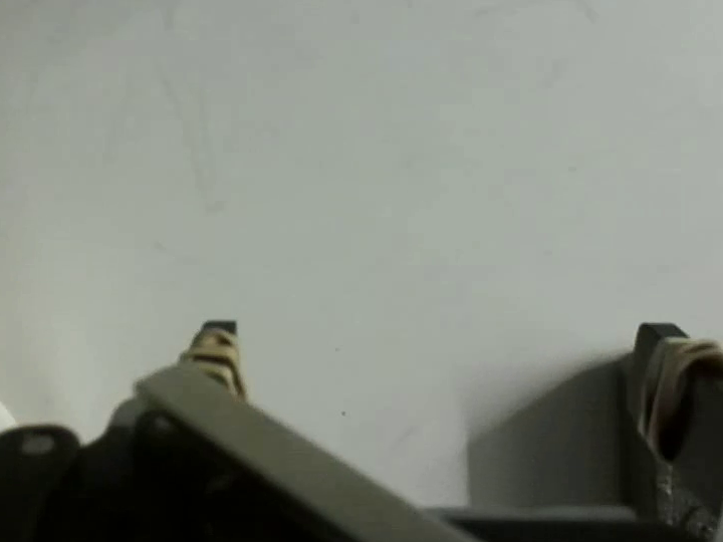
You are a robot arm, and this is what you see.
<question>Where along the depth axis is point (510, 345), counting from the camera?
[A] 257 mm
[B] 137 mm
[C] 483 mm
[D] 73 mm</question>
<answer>[A] 257 mm</answer>
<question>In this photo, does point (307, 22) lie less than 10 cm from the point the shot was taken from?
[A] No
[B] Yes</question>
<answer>[A] No</answer>
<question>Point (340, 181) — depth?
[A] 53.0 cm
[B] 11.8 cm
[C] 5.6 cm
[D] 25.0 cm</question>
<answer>[D] 25.0 cm</answer>
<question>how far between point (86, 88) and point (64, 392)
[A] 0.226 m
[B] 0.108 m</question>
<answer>[B] 0.108 m</answer>
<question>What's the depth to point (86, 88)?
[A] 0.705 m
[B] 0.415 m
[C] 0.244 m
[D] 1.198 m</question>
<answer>[C] 0.244 m</answer>
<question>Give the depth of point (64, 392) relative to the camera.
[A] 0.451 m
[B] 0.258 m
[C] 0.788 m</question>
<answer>[B] 0.258 m</answer>
